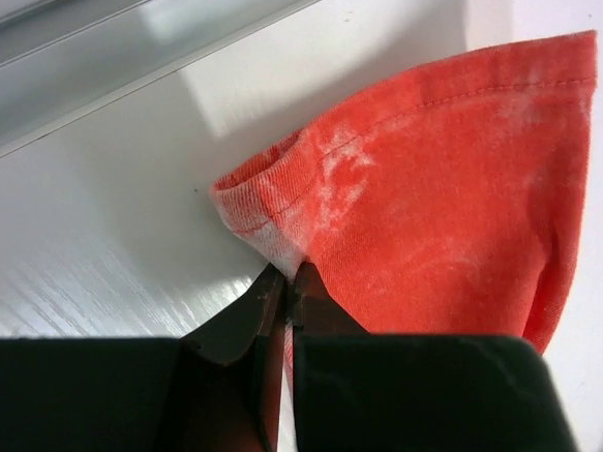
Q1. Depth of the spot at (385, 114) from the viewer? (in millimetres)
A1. roughly 134mm

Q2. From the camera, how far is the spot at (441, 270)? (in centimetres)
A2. roughly 17.0cm

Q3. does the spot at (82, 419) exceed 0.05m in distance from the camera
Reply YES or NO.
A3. NO

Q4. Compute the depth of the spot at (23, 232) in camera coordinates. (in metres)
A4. roughly 0.112m

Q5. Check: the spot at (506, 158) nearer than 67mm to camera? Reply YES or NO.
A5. NO

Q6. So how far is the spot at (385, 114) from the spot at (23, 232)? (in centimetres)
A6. roughly 11.4cm

